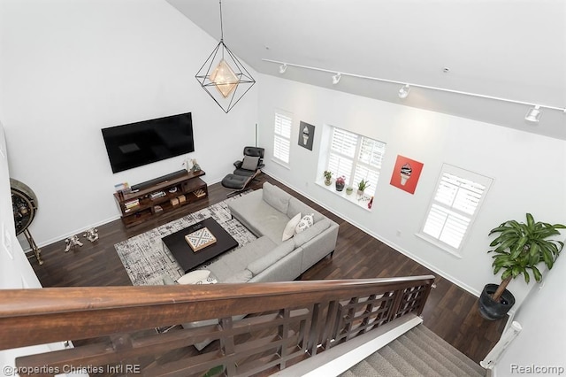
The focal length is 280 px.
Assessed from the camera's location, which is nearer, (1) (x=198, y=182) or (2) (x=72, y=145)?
(2) (x=72, y=145)

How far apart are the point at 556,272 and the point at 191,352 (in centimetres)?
454

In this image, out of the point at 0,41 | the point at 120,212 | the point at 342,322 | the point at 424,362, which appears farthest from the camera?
the point at 120,212

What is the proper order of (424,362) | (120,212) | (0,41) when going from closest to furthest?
(424,362) → (0,41) → (120,212)

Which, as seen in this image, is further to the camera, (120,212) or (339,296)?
(120,212)

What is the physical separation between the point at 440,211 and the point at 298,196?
11.0ft

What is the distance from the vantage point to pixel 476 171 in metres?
4.15

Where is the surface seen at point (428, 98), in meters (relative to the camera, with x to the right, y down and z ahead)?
(2.13, -1.31, 4.06)

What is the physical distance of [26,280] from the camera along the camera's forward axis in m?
2.26

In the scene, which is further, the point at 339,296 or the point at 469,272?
the point at 469,272

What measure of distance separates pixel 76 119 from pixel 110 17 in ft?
5.99

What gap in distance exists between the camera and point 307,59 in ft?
15.3

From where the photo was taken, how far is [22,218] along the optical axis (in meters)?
4.30

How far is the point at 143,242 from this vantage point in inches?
214

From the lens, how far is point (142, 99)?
5.54 meters

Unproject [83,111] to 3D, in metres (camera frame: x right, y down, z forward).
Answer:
(-3.54, -1.36, 4.94)

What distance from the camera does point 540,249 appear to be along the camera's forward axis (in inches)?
141

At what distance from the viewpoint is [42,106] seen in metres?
4.50

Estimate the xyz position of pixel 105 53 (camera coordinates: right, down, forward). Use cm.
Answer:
(-308, -234, 482)

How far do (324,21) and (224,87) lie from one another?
4.84 feet

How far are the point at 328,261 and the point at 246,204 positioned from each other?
2.04 metres

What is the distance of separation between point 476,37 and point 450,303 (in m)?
3.93

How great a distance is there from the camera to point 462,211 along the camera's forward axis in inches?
177
